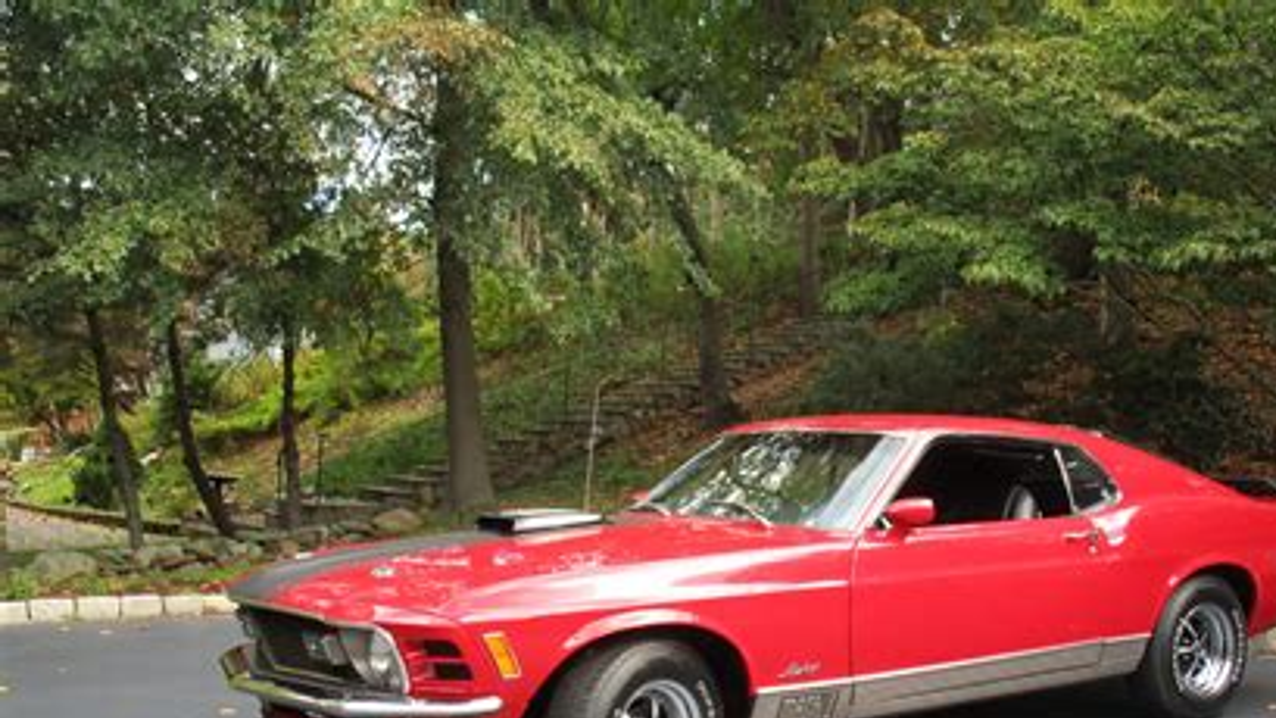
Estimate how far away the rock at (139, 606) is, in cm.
1055.5
